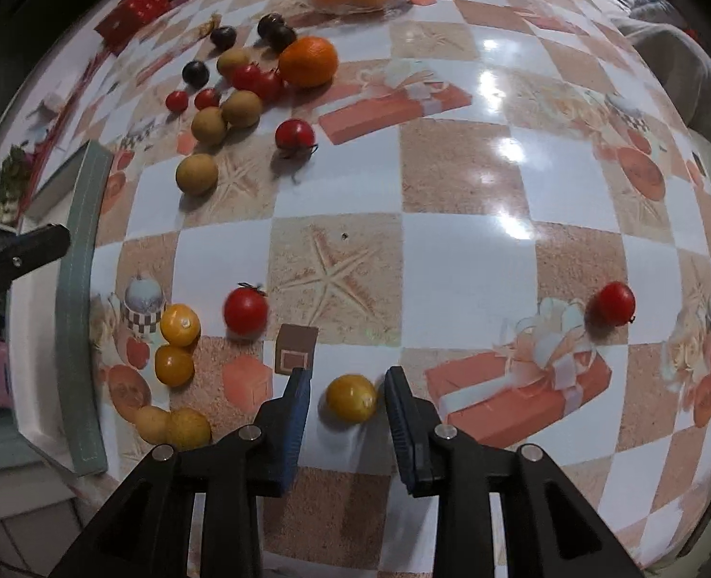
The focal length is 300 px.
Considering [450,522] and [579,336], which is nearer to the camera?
[450,522]

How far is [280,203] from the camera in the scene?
0.492 ft

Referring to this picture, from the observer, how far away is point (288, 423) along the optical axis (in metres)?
0.083

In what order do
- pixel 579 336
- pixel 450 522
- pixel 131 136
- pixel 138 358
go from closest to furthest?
pixel 450 522, pixel 579 336, pixel 138 358, pixel 131 136

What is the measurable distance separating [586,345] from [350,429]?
126 mm

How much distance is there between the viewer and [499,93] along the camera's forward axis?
5.62 inches

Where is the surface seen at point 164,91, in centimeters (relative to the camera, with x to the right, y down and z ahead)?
(-18.8, -20.3, 19.9)

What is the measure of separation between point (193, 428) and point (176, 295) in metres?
0.078

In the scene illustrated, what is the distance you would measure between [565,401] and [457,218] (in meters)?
0.107

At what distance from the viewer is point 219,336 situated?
143 millimetres

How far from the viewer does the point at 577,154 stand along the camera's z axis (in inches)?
5.07

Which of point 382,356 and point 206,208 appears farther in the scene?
point 206,208

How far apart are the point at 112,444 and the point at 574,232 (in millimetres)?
340

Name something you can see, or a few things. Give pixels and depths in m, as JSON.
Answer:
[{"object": "yellow cherry tomato", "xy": [352, 399], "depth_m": 0.114}]

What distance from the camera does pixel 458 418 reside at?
119 mm

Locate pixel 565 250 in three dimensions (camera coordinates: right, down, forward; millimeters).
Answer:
(108, -21, 122)

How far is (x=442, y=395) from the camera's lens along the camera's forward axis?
0.122 m

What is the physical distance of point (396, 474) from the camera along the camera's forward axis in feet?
0.389
